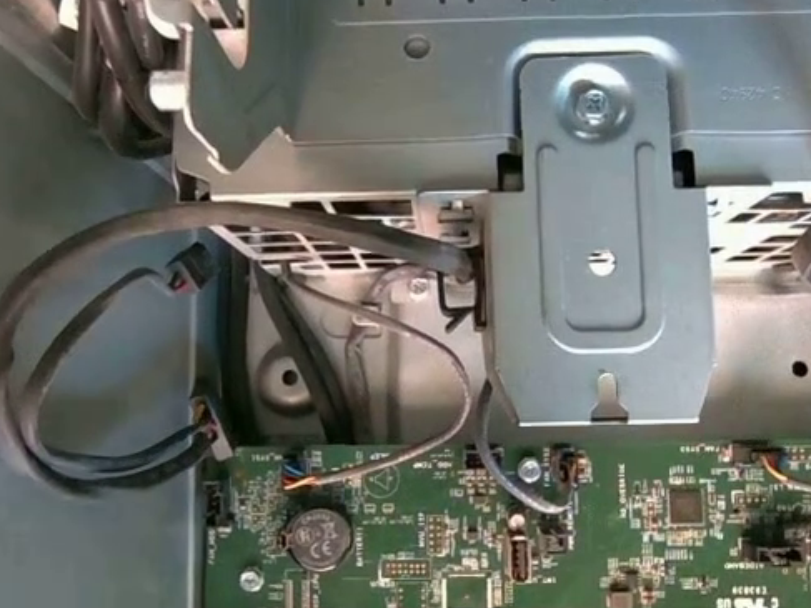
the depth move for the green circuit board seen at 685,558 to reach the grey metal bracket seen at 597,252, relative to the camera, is closer
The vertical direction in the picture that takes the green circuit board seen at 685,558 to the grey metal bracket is up.
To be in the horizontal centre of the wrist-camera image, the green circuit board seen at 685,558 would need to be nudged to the left.
